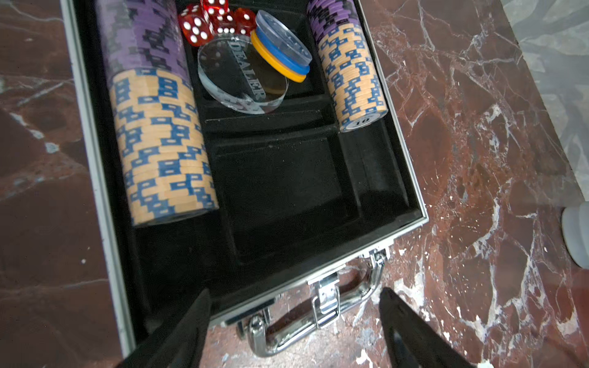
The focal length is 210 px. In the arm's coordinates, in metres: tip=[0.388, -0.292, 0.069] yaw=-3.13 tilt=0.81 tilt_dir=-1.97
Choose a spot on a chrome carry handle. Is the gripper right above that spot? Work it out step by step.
Chrome carry handle: pixel (256, 335)
Going straight down, the gripper lands at: (281, 291)
Error right in the picture ~ -0.006 m
Error up in the picture ~ -0.027 m
Picture right, in the arm's axes = (cos(yaw), sin(yaw)) = (cos(-3.13), sin(-3.13)) = (-1.000, -0.012)
Picture up, in the arm's axes = (-sin(yaw), cos(yaw)) = (0.012, -1.000)
Move = error right * picture right + error up * picture up = -0.006 * (-1.000, -0.012) + (-0.027) * (0.012, -1.000) = (0.006, 0.027) m
New position = tip + move = (0.388, -0.292) + (0.006, 0.027) = (0.394, -0.265) m
Length of the move = sqrt(0.006**2 + 0.027**2) = 0.028 m
Lined up (within 0.02 m)? 0.028 >= 0.02, so no
